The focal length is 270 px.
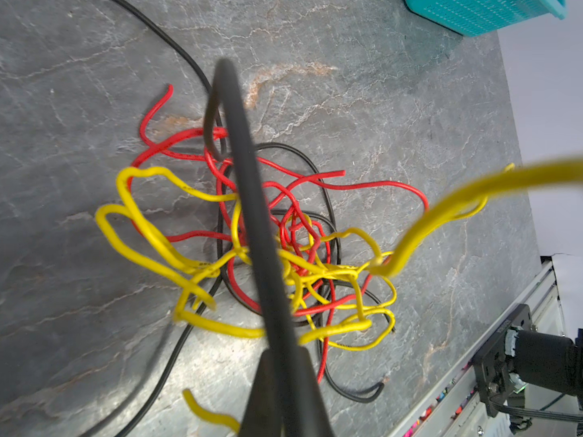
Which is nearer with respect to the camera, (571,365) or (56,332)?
(56,332)

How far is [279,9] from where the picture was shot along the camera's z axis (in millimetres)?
210

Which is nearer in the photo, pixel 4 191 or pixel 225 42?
pixel 4 191

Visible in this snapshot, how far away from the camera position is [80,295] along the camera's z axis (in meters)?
0.122

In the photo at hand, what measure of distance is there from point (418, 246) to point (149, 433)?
0.885 feet

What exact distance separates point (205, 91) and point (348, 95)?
0.140 metres

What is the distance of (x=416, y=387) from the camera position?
0.269 metres

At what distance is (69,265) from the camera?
0.396 ft

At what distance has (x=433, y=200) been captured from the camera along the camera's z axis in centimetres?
32.5

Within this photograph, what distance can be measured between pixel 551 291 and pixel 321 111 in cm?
63.9

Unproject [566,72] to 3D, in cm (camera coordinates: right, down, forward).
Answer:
(49.7, -24.9, 51.0)

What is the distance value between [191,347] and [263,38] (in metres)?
0.201

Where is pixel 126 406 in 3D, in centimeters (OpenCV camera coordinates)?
(-8.0, 8.4, 13.0)

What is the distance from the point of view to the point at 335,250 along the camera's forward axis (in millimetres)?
222

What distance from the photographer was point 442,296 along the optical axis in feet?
1.030

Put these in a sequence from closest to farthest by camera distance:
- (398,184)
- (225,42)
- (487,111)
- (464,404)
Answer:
(225,42) < (398,184) < (464,404) < (487,111)

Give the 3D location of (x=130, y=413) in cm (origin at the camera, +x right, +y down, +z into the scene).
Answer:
(-7.8, 8.8, 13.1)

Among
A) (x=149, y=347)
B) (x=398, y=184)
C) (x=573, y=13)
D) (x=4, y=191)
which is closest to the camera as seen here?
(x=4, y=191)

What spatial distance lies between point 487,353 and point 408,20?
392 millimetres

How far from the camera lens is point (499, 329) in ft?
1.279

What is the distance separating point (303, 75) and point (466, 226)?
0.949 feet

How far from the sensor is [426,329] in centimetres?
28.9

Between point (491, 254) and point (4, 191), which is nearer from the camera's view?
point (4, 191)
